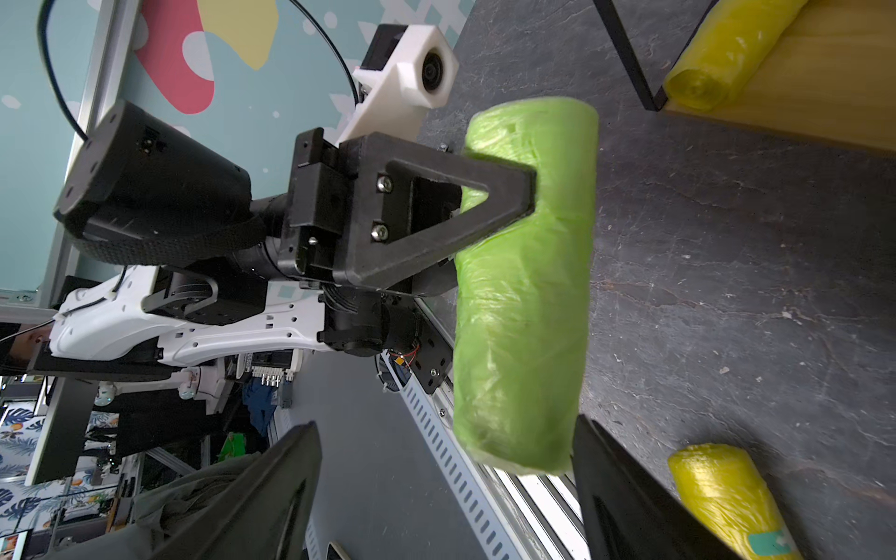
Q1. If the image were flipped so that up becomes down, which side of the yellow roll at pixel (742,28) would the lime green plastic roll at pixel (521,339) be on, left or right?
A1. Left

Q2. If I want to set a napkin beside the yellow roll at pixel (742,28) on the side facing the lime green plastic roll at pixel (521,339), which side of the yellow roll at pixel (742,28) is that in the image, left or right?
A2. Left

